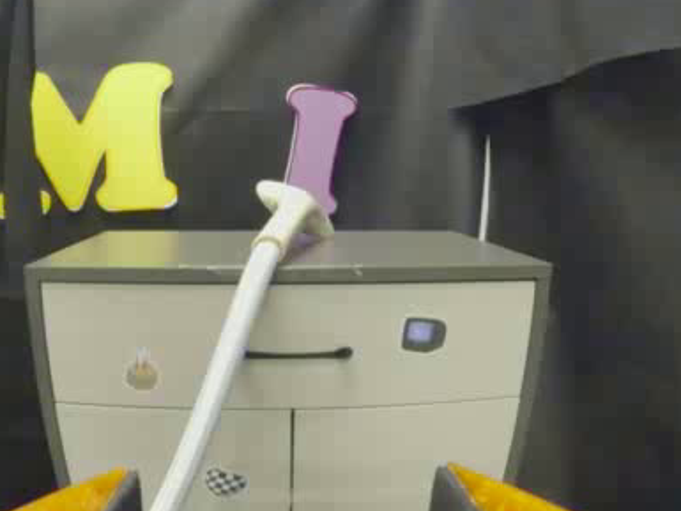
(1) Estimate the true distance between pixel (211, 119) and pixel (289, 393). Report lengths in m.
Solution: 0.696m.
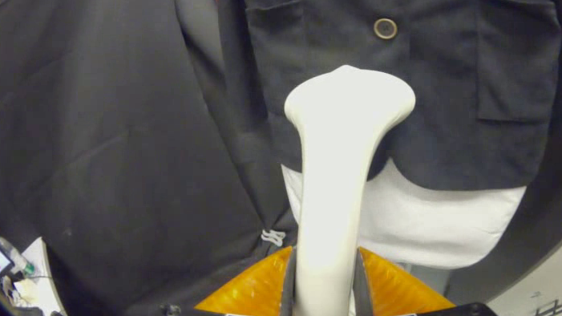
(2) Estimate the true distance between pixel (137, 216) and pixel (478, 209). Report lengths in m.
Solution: 0.906m.
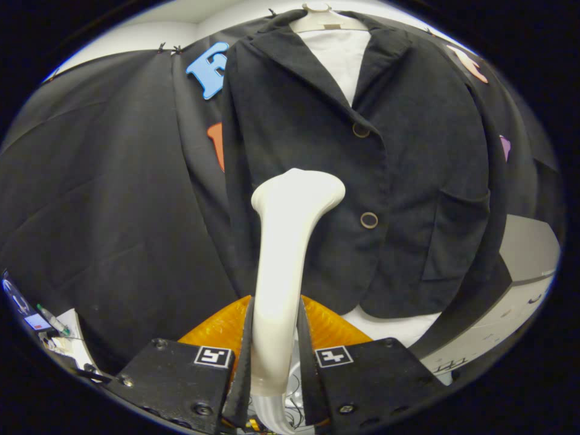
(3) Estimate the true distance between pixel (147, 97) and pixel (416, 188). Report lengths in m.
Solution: 1.007m.
